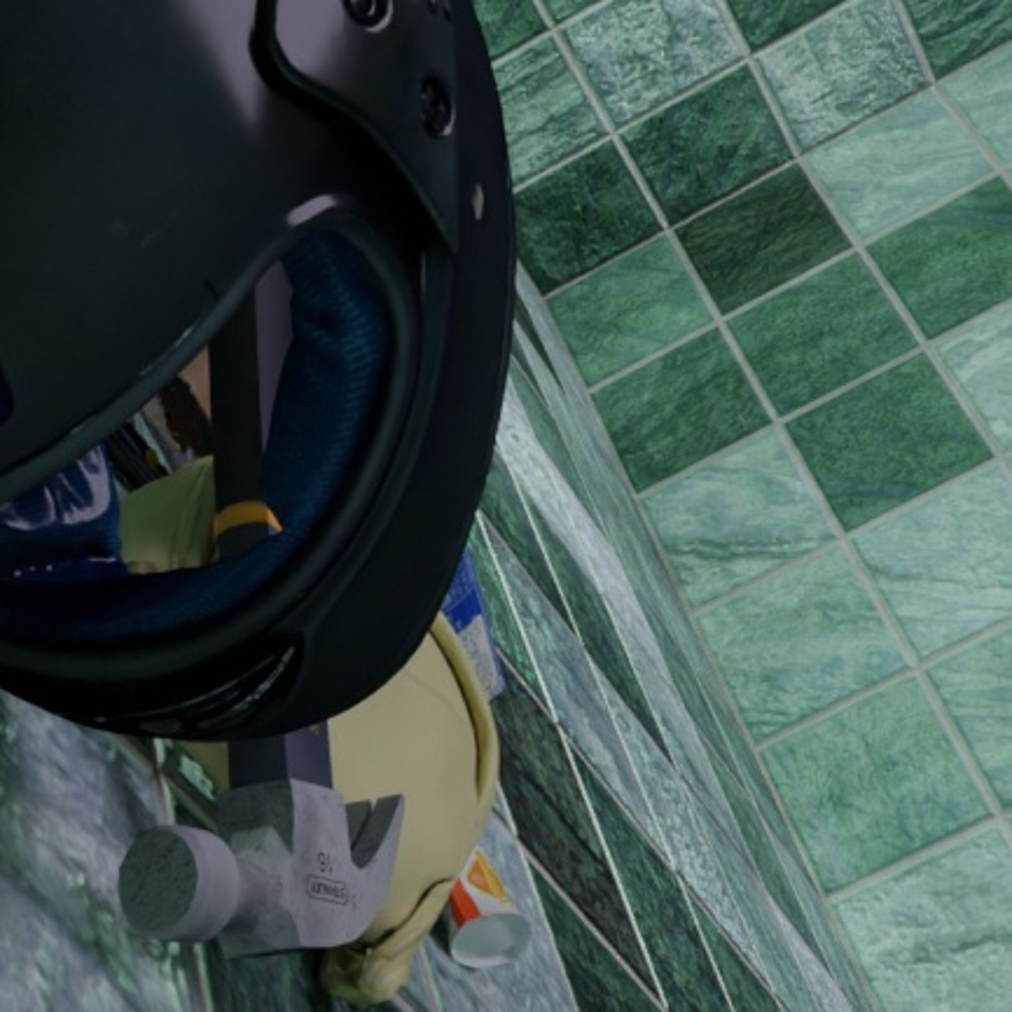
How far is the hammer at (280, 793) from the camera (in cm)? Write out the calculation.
Opposite edges: (311, 265), (306, 953)
Physical span parallel to the image plane ≈ 24.7 cm
Span in pixels = √((311 - 306)² + (953 - 265)²) = 688 px
Focal length ≈ 2140 px
Distance from the camera = focal length · physical span / span in pixels = 2140 · 24.7 / 688 = 76.8 cm
